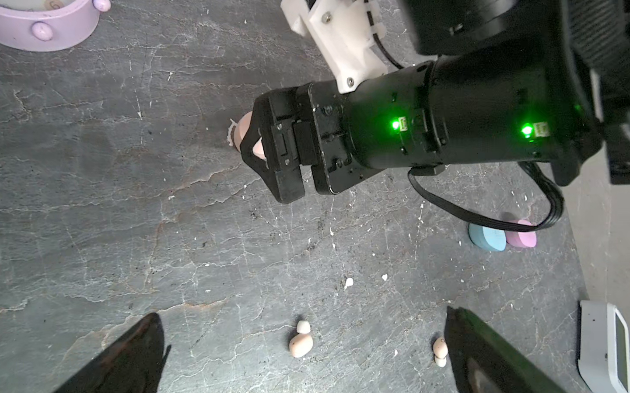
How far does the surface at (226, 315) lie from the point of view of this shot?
24.8 cm
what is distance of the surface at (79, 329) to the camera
19.8 cm
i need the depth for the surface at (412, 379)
34.3 cm
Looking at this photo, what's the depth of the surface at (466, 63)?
13.2 cm
